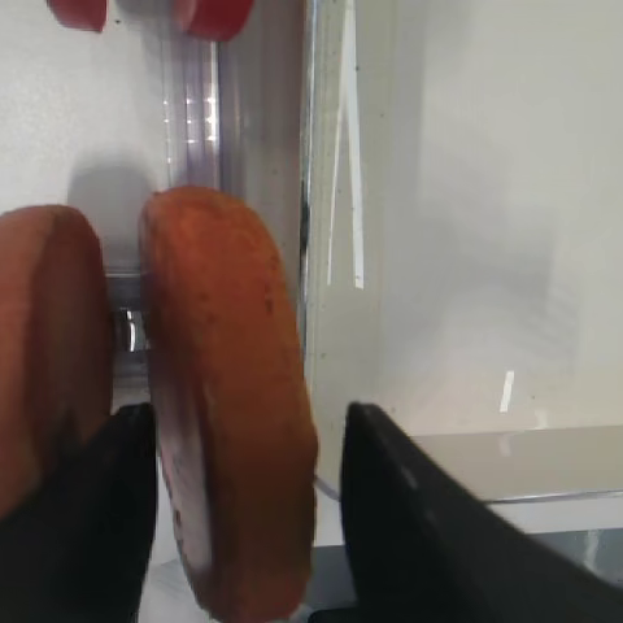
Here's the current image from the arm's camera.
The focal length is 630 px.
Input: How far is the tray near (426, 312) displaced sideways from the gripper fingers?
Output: 0.056 m right
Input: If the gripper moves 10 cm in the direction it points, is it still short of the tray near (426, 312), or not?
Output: No
